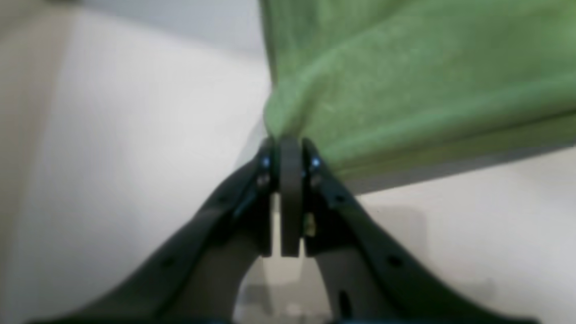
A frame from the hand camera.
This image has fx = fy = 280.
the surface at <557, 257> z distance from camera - 19 centimetres.
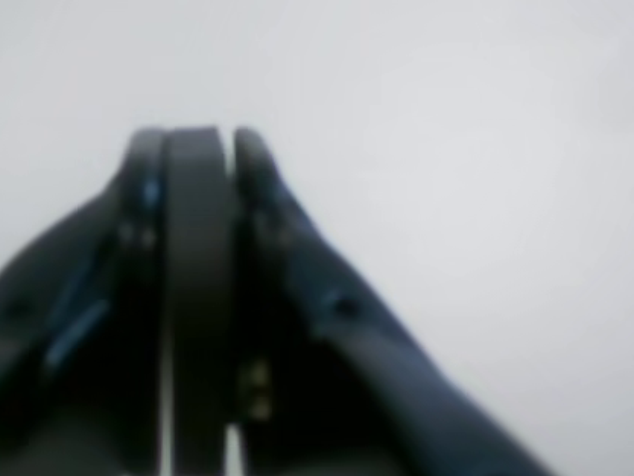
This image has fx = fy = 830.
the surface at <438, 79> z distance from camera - 23 centimetres.
